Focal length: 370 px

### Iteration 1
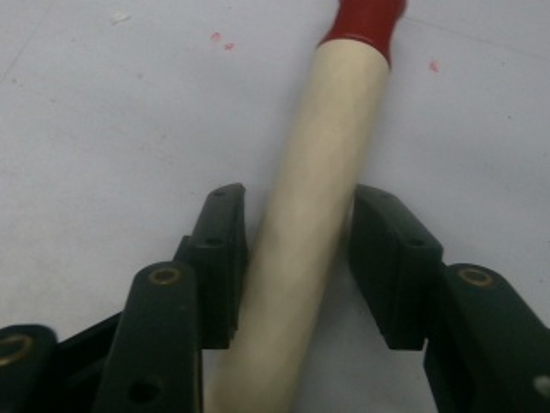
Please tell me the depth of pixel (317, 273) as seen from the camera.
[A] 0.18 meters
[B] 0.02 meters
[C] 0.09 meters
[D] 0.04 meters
[C] 0.09 meters


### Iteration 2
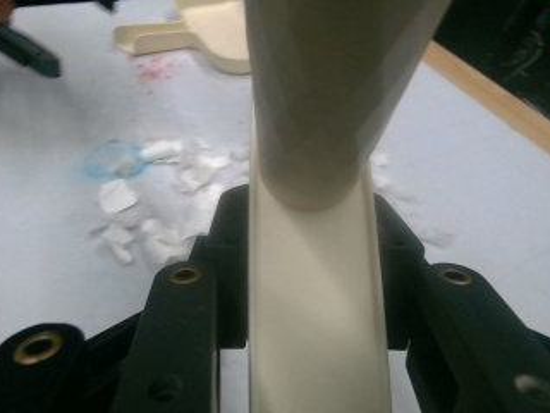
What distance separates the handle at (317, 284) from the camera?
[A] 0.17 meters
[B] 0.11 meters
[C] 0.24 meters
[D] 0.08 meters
[D] 0.08 meters


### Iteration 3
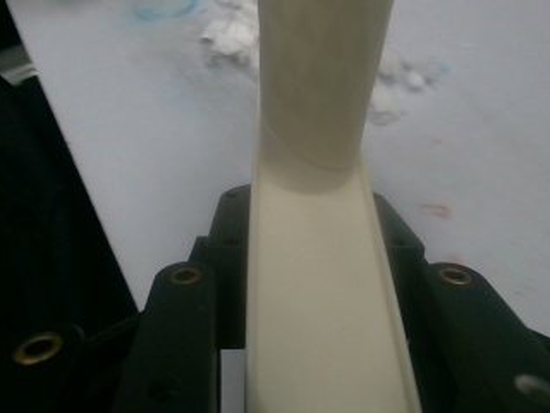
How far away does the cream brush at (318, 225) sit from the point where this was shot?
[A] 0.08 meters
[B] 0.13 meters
[A] 0.08 meters

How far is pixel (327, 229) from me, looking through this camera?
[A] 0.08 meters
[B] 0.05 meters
[A] 0.08 meters


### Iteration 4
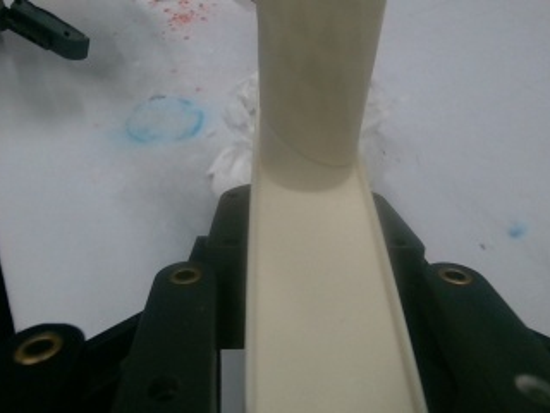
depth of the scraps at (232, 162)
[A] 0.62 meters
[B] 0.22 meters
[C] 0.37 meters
[B] 0.22 meters

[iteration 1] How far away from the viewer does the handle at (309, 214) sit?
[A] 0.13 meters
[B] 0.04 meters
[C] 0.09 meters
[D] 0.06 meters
[C] 0.09 meters

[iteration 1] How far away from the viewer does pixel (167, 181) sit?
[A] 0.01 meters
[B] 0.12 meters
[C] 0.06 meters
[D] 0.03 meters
[B] 0.12 meters


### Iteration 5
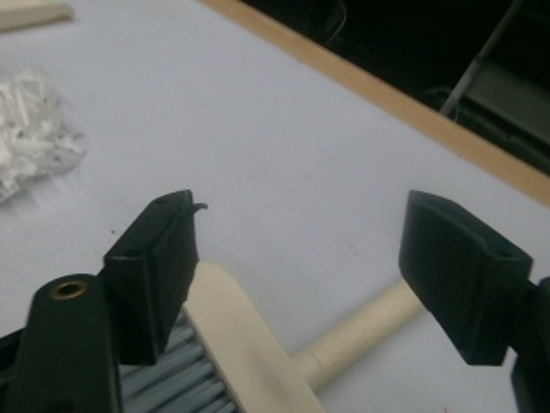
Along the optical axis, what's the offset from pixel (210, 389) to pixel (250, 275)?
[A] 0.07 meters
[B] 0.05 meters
[B] 0.05 meters

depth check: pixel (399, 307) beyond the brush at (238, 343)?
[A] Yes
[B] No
[A] Yes

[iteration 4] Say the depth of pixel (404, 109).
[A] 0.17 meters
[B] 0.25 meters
[B] 0.25 meters

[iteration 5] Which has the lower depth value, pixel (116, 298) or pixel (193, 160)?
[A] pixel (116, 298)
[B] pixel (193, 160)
[A] pixel (116, 298)

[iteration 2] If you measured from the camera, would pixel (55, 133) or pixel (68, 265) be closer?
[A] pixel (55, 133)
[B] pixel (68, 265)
[B] pixel (68, 265)

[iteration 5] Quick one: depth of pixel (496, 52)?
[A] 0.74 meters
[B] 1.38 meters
[B] 1.38 meters

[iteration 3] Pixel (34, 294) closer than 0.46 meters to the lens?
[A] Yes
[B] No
[A] Yes

